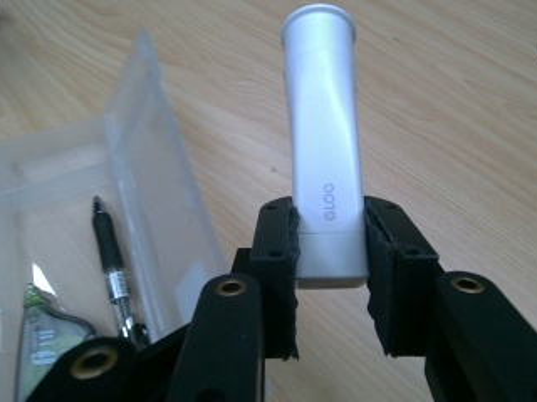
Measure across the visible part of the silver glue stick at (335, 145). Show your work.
Actual size ≈ 1.9 cm
Endpoints: (293, 147), (358, 144)
Size in the image = √((358 - 293)² + (147 - 144)²) = 65 px
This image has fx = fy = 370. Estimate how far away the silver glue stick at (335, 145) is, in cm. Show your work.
Depth = focal length × actual size / size in the image = 370 × 1.9 / 65 = 10.8 cm
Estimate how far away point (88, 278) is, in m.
0.21
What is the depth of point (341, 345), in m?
0.20
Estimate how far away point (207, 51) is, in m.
0.32
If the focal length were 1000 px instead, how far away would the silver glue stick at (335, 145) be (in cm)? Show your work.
Depth = focal length × actual size / size in the image = 1000 × 1.9 / 65 = 29.2 cm
